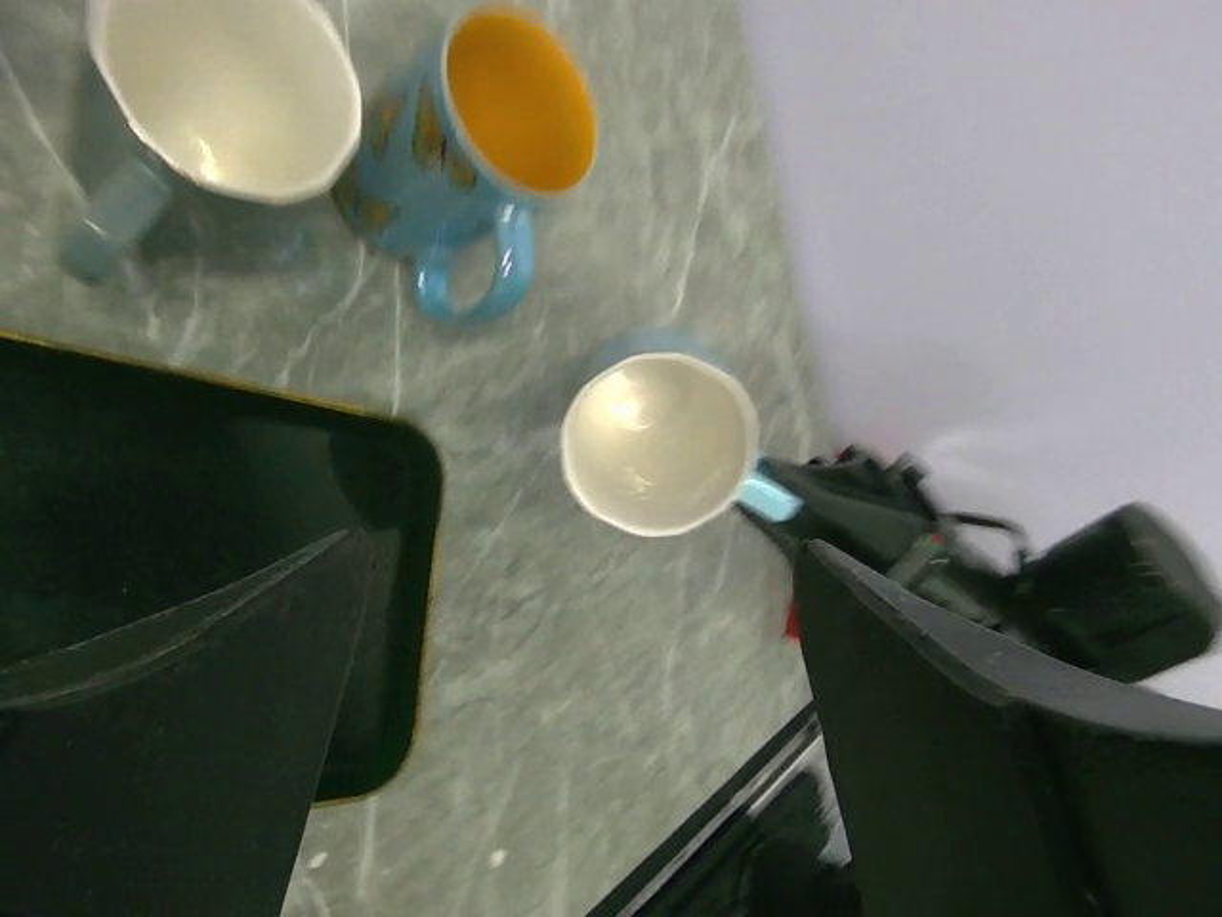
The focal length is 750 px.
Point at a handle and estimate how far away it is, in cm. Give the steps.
Location: (138, 191)
Endpoints: (70, 271), (159, 167)
Apparent size = sqrt((159 - 70)^2 + (271 - 167)^2) = 137 px
Actual size: about 4.2 cm
Depth = focal length * actual size / apparent size = 750 * 4.2 / 137 = 23.0 cm
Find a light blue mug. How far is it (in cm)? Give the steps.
Location: (659, 430)
Endpoints: (563, 444), (756, 419)
Apparent size = sqrt((756 - 563)^2 + (444 - 419)^2) = 195 px
Actual size: about 8.6 cm
Depth = focal length * actual size / apparent size = 750 * 8.6 / 195 = 33.1 cm
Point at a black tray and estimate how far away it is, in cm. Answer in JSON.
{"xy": [155, 486], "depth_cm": 31.3}
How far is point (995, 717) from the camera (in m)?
0.070
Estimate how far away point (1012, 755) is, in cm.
6.7
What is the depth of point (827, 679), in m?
0.123
